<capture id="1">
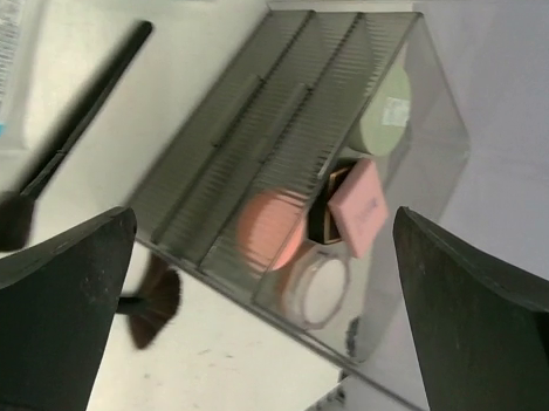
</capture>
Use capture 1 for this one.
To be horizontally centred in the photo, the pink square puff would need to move left.
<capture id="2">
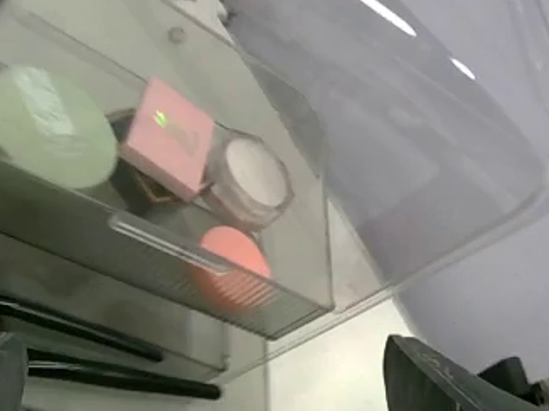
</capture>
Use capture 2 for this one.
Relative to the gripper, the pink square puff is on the left.
